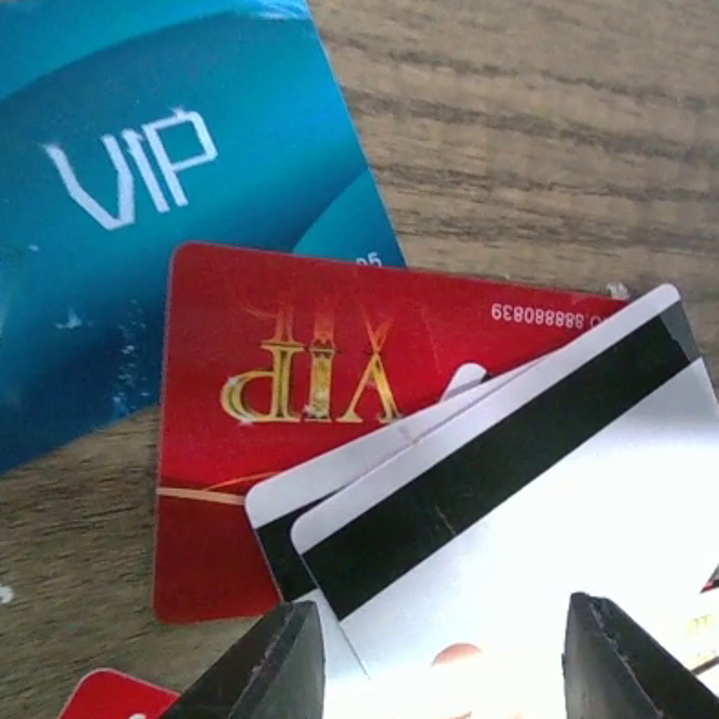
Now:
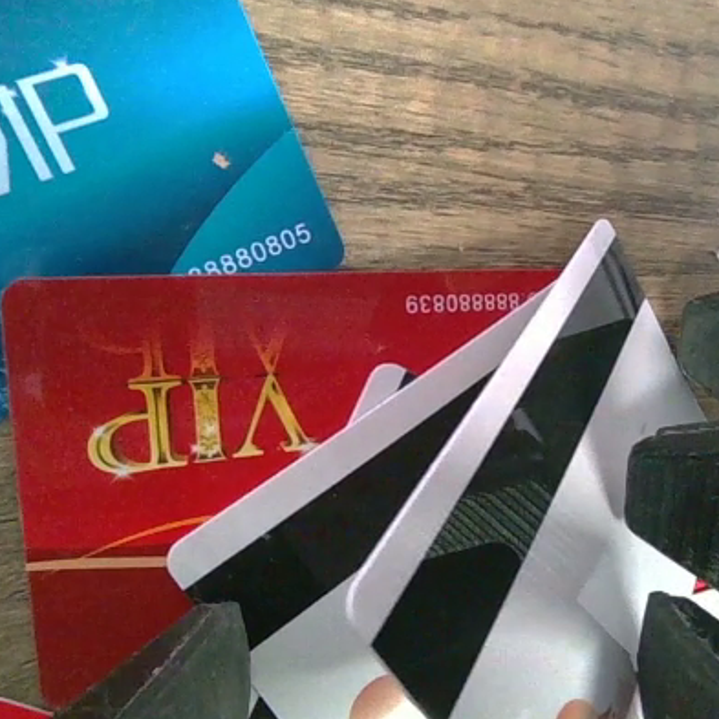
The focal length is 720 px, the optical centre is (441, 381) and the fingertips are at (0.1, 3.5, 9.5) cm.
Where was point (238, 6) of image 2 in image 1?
[326, 62]
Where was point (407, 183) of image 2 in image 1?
[462, 218]
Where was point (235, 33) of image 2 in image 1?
[322, 86]
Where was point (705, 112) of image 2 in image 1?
[716, 158]
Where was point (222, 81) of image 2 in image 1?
[311, 127]
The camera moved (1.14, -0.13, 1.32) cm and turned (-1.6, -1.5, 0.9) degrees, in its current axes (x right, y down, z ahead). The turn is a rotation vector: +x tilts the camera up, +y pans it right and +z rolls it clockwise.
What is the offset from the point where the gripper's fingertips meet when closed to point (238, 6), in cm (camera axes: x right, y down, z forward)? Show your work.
In image 1: (326, 62)
Lens distortion: small
With the camera's turn undone = (326, 62) rotated by (1.6, 1.5, -0.9) degrees = (339, 41)
Shift in x = 339 − 238 = 101 px
Pixels from centre = 339 − 441 = -102 px
Depth = (focal length × move right − pixels from centre × move ahead) ÷ shift = (720 × 1.14 − (-102) × 1.32) ÷ 101 = (820.8 − (-134.64)) ÷ 101 = 955.44 ÷ 101 = 9.5 cm
Right of the camera = (x − centre x) × depth ÷ focal length = (238 − 441) × 9.5 ÷ 720 = -2.7 cm
Down from the camera = (y − centre y) × depth ÷ focal length = (6 − 381) × 9.5 ÷ 720 = -4.9 cm
Offset = (right, down, depth) − fingertips = (-2.7, -4.9, 9.5) − (0.1, 3.5, 9.5) = (-2.8, -8.4, 0.0) cm
Between the fingers? no
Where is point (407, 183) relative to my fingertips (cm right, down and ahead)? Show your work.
In image 1: (462, 218)
Lens distortion: small
With the camera's turn undone = (462, 218) rotated by (1.6, 1.5, -0.9) degrees = (478, 196)
Shift in x = 478 − 407 = 71 px
Pixels from centre = 478 − 441 = 37 px
Depth = (focal length × move right − pixels from centre × move ahead) ÷ shift = (720 × 1.14 − 37 × 1.32) ÷ 71 = (820.8 − 48.84) ÷ 71 = 771.96 ÷ 71 = 10.9 cm
Right of the camera = (x − centre x) × depth ÷ focal length = (407 − 441) × 10.9 ÷ 720 = -0.5 cm
Down from the camera = (y − centre y) × depth ÷ focal length = (183 − 381) × 10.9 ÷ 720 = -3.0 cm
Offset = (right, down, depth) − fingertips = (-0.5, -3.0, 10.9) − (0.1, 3.5, 9.5) = (-0.6, -6.5, 1.4) cm
Between the fingers? no
